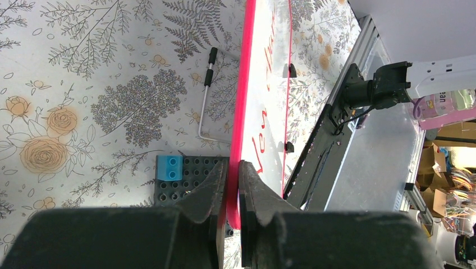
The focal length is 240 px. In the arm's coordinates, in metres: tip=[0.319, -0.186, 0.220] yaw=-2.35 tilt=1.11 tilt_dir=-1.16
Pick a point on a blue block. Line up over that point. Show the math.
Blue block: pixel (169, 162)
Where the gripper would land: (143, 165)
Gap right in the picture ≈ 0.022 m
Gap up in the picture ≈ 0.003 m
Picture right, in the arm's axes = (cos(yaw), sin(yaw)) = (cos(-2.35), sin(-2.35)) = (-0.703, -0.711)
Picture up, in the arm's axes = (-sin(yaw), cos(yaw)) = (0.711, -0.703)
Move = gap right × picture right + gap up × picture up = 0.022 × (-0.703, -0.711) + 0.003 × (0.711, -0.703) = (-0.013, -0.018) m
New position = tip + move = (0.319, -0.186) + (-0.013, -0.018) = (0.306, -0.204) m
Length of the move = √((-0.013)² + (-0.018)²) = 0.022 m
Already lined up (within 0.02 m)? 0.022 ≥ 0.02, so no
